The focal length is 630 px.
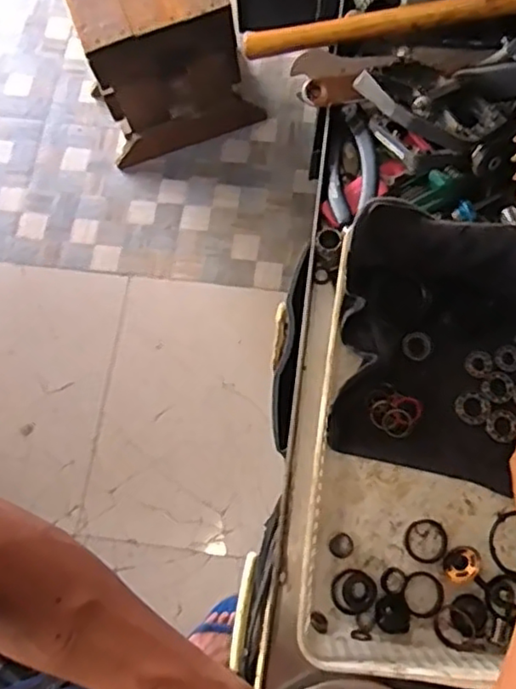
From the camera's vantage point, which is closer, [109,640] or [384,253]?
[109,640]

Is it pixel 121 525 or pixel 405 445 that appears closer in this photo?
pixel 405 445

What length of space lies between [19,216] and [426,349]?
1292mm

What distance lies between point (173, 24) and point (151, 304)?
60.0 centimetres

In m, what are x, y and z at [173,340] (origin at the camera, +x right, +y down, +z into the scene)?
(-0.195, -0.009, 1.484)

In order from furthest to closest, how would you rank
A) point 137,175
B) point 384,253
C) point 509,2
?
point 137,175
point 509,2
point 384,253

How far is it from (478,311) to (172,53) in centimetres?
103.2

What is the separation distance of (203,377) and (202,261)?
28.4cm

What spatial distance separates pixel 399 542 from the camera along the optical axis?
515mm

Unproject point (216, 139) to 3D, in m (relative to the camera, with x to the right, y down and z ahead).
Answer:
(-0.105, -0.521, 1.608)

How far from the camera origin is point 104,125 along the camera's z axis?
1.62m

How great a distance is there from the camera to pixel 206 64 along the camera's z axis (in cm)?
146.0

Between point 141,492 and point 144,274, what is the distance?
0.50 meters

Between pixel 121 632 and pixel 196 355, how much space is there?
109.6 centimetres

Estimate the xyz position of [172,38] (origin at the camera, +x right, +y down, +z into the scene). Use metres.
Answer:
(-0.169, -0.613, 1.269)

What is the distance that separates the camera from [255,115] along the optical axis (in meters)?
1.58

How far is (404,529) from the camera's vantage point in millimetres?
517

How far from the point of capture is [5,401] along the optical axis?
4.772ft

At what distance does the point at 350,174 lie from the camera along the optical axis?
61.3 cm

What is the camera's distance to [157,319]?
4.909 feet

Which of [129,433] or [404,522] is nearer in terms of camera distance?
[404,522]

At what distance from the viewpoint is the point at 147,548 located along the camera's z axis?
1.35m

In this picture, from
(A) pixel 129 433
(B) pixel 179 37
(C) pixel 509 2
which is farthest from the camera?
(A) pixel 129 433
